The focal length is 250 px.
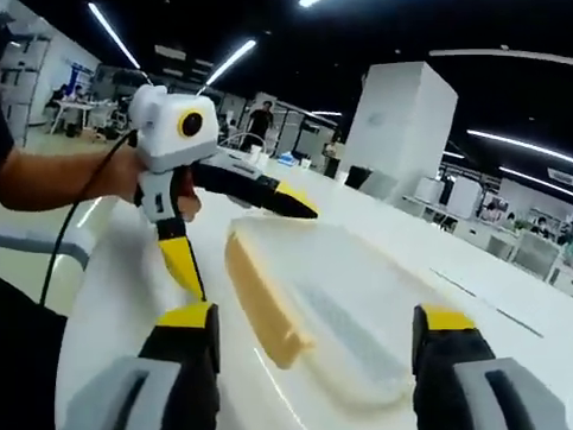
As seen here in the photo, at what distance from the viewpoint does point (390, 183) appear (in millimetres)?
1886

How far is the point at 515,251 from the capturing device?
4.498 feet

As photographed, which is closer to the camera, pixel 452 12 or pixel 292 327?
pixel 292 327

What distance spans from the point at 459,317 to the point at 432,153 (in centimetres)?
358.3

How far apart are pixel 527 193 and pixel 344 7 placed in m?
5.452

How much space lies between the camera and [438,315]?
8.6 cm

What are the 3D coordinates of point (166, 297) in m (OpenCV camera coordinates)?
(-0.109, 0.074, 0.199)

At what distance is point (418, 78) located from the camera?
8.263 ft

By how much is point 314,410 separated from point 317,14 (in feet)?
11.645

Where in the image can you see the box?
[337,303]

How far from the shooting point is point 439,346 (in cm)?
6.8

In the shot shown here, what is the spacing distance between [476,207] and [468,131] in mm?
3032

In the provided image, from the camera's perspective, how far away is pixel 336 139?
13.162 ft

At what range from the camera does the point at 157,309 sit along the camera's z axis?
0.180 m

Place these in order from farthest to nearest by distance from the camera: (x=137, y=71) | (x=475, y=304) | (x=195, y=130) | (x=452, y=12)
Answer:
(x=137, y=71)
(x=452, y=12)
(x=475, y=304)
(x=195, y=130)

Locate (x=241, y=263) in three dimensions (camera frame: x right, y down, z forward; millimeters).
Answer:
(-29, 31, 156)

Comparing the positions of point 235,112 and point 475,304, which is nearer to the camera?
point 475,304

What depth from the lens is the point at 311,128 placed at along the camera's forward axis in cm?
506.7
